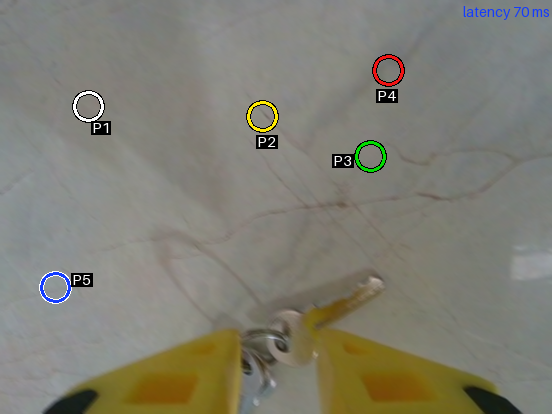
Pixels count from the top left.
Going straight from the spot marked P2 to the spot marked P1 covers 57 millimeters.
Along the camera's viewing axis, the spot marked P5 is 143 millimeters out.
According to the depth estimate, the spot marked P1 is 116 millimeters from the camera.
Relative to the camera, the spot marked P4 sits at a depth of 87 millimeters.
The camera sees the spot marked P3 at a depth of 94 millimeters.
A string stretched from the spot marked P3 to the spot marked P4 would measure 20 millimeters.
